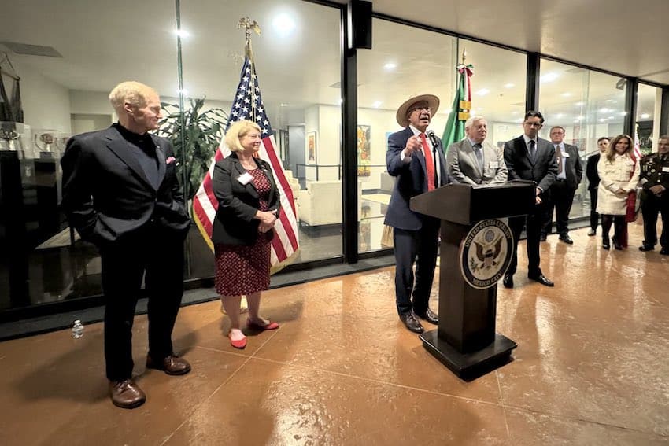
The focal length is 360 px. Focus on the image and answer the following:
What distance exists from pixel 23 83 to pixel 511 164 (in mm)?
4059

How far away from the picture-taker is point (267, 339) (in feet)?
8.00

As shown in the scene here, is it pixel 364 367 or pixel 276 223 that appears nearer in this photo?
pixel 364 367

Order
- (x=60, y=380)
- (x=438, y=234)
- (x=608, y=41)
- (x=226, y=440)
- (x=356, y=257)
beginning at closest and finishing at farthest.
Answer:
(x=226, y=440) → (x=60, y=380) → (x=438, y=234) → (x=356, y=257) → (x=608, y=41)

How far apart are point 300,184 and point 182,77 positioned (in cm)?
153

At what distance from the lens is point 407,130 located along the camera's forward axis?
2.43 metres

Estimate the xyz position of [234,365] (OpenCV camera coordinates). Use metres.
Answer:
(-0.59, 0.83, 2.13)

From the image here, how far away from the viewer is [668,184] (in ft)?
14.5

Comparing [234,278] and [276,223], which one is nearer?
[234,278]

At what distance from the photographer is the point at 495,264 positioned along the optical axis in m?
2.04

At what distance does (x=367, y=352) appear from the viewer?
2248 millimetres

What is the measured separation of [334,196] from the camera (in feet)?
14.8

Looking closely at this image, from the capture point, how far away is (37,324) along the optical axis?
2.63m

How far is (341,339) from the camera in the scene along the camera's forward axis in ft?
7.98

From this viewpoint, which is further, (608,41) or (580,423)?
(608,41)

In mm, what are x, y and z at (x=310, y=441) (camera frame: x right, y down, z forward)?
(-101, 921, 1535)

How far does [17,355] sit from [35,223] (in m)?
1.05

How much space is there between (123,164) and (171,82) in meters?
1.86

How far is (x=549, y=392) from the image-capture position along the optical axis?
72.4 inches

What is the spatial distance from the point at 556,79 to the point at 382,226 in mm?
4518

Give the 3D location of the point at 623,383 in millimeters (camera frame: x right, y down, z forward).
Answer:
(1506, 836, 1899)

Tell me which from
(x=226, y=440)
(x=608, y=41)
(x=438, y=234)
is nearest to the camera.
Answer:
(x=226, y=440)

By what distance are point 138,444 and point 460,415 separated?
4.61 feet
